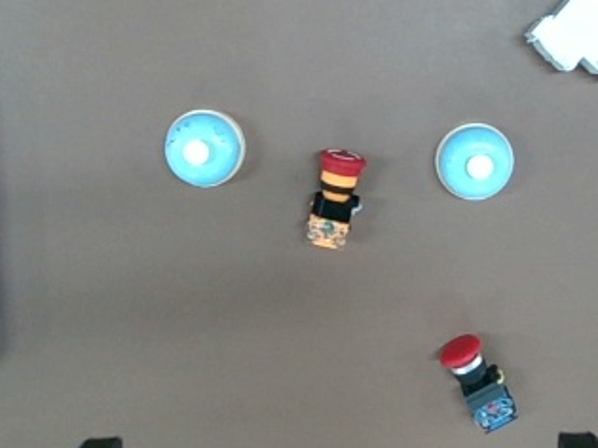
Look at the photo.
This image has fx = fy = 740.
**How far into the scene is the point at (78, 109), counting from the camera? Reply in plain English.**
Approximately 63.3 centimeters.

**i need the depth for the point at (287, 126)
Reply in plain English.**
Close to 61.5 centimeters.

**distance from the point at (443, 50) to the point at (278, 217)? Reply in plain English.**
Approximately 19.7 centimeters.

**Need depth of the point at (443, 50) from the camera. Reply in plain English.**
Looks like 58.6 centimeters.

**Work out how far the point at (585, 114) is from the camera's viewpoint. Reply in plain English.**
Depth: 58.3 centimeters.

